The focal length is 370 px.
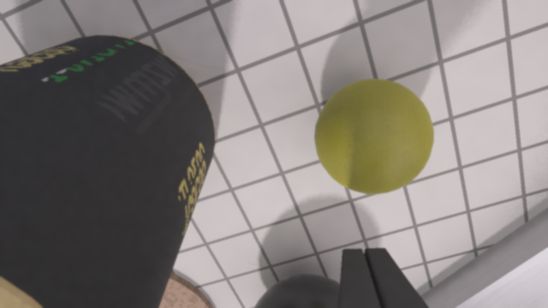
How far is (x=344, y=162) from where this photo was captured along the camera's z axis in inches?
4.57

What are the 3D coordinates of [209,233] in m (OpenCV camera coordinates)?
(-0.030, 0.038, 0.175)

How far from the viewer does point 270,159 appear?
15.7 cm

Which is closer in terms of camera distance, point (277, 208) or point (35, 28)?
point (35, 28)

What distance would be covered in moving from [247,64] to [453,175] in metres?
0.098

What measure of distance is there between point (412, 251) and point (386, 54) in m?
0.096

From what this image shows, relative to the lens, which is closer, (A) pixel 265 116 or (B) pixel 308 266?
(A) pixel 265 116

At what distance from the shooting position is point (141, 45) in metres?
0.128

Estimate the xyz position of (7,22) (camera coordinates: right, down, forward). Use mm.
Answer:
(-96, -47, 133)

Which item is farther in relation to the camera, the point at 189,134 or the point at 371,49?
the point at 371,49

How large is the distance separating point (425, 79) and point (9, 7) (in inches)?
6.00

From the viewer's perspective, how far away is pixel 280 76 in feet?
0.461

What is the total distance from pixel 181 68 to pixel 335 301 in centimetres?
11.0

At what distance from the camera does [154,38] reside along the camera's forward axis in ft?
0.443

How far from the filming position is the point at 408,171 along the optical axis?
11.5 centimetres

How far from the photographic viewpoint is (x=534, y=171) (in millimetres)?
157

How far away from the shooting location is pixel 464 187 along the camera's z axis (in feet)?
0.529
